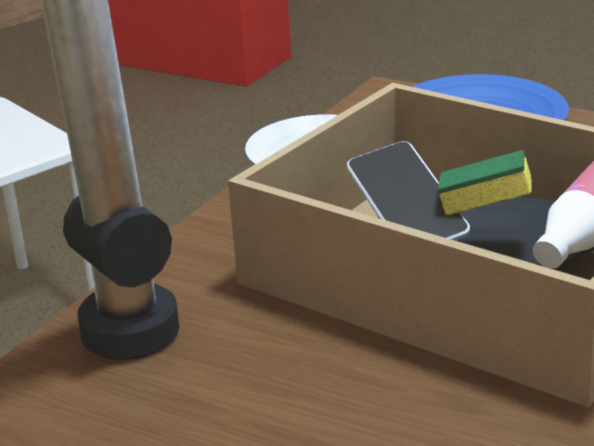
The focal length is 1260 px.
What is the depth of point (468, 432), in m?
1.08
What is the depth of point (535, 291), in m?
1.09
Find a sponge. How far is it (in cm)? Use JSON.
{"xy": [484, 183], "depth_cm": 123.4}
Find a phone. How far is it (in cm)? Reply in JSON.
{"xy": [405, 190], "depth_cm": 128.4}
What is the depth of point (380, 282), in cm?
119.7
